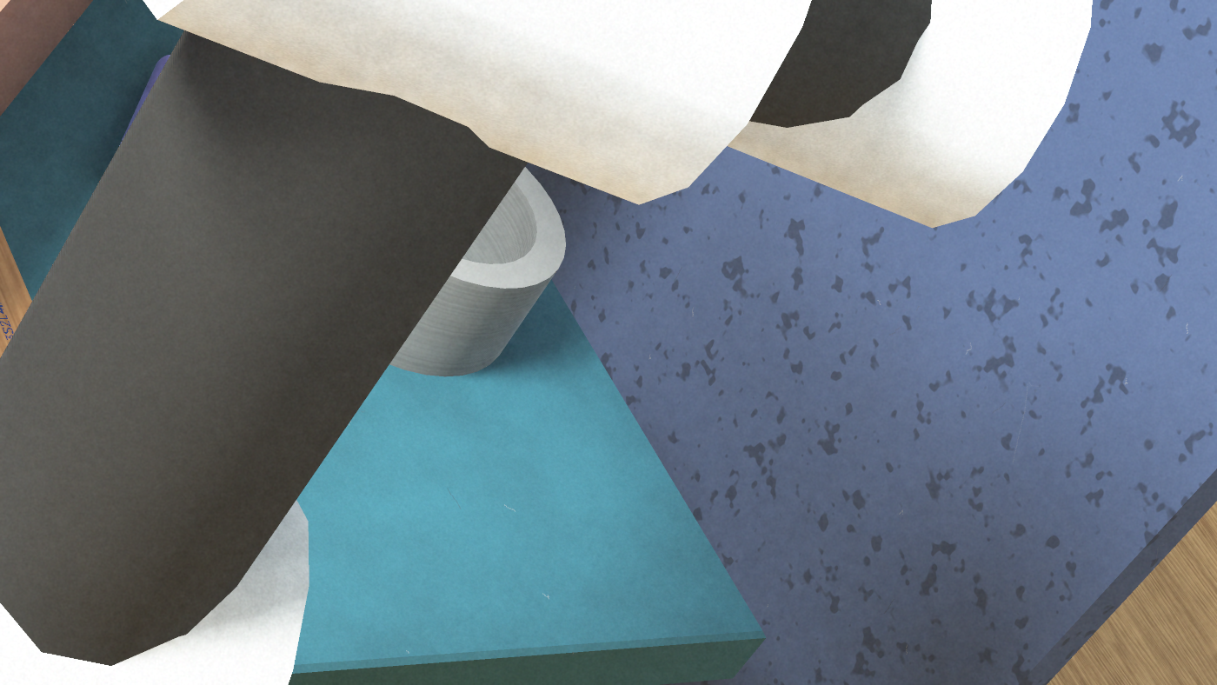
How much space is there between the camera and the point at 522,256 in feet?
3.50

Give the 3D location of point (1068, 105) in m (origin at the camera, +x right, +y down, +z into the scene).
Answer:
(0.190, -0.098, 1.143)

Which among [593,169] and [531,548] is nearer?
[593,169]

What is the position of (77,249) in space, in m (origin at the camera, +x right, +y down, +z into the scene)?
(-0.117, -0.021, 0.613)

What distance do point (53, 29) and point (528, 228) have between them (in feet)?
0.64

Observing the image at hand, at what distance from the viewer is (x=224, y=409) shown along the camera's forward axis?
60.5 centimetres

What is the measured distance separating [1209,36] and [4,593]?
1.997ft

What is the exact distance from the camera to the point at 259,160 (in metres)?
0.56

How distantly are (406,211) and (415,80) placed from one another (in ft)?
0.14

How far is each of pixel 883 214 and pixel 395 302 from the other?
650 mm

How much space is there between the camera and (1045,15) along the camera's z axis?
75.3 cm

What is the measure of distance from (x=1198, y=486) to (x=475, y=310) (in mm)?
296

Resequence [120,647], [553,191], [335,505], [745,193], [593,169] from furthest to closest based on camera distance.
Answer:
[553,191]
[745,193]
[335,505]
[120,647]
[593,169]

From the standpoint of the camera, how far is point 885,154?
76.1cm

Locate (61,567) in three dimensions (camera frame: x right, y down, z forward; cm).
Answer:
(-12.6, 5.2, 63.9)

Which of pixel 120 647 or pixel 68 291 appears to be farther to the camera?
pixel 120 647

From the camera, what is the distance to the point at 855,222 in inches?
48.57

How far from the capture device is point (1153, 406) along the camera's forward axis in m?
1.11

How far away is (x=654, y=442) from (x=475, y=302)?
1.062 ft

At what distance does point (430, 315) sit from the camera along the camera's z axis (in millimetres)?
1023

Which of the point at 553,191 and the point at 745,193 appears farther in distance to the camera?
the point at 553,191

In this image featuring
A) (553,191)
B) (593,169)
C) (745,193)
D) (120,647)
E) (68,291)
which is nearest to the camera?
(593,169)

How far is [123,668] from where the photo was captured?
0.66 metres
